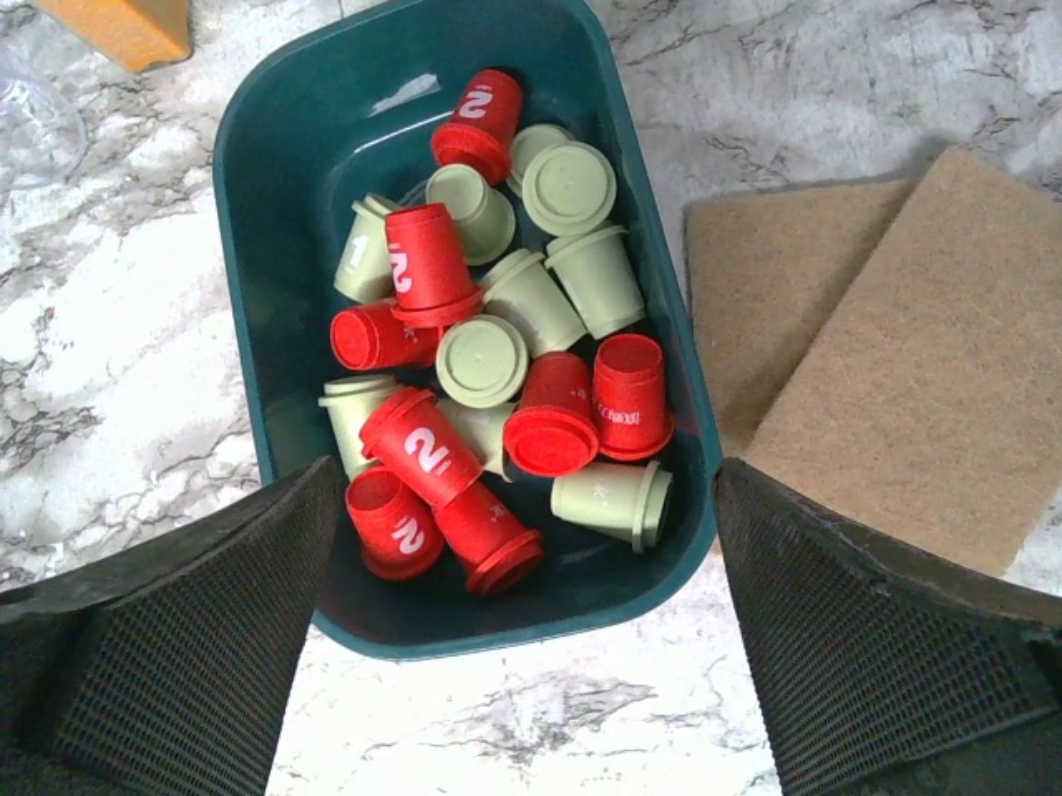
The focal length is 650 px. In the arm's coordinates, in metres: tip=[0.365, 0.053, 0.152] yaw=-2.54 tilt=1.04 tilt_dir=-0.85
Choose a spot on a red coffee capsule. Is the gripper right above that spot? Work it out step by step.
Red coffee capsule: pixel (404, 543)
Where the gripper would land: (581, 489)
Error right in the image ≈ -0.071 m
Error up in the image ≈ -0.020 m
Image right, in the arm's axes = (cos(yaw), sin(yaw)) = (cos(-2.54), sin(-2.54)) = (-0.824, -0.566)
Image up, in the arm's axes = (-sin(yaw), cos(yaw)) = (0.566, -0.824)
Move = error right * image right + error up * image up = -0.071 * (-0.824, -0.566) + (-0.020) * (0.566, -0.824) = (0.047, 0.057) m
Target = tip + move = (0.365, 0.053) + (0.047, 0.057) = (0.412, 0.110) m
Distance to move = sqrt(0.047^2 + 0.057^2) = 0.074 m
Lined up (within 0.02 m)? 0.074 >= 0.02, so no
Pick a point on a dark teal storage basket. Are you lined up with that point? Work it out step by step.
Dark teal storage basket: pixel (307, 141)
Where the gripper would land: (581, 489)
Error right in the image ≈ -0.120 m
Error up in the image ≈ 0.157 m
Image right, in the arm's axes = (cos(yaw), sin(yaw)) = (cos(-2.54), sin(-2.54)) = (-0.824, -0.566)
Image up, in the arm's axes = (-sin(yaw), cos(yaw)) = (0.566, -0.824)
Move = error right * image right + error up * image up = -0.120 * (-0.824, -0.566) + 0.157 * (0.566, -0.824) = (0.188, -0.061) m
Target = tip + move = (0.365, 0.053) + (0.188, -0.061) = (0.553, -0.008) m
Distance to move = sqrt(0.188^2 + (-0.061)^2) = 0.198 m
Lined up (within 0.02 m)? 0.198 >= 0.02, so no
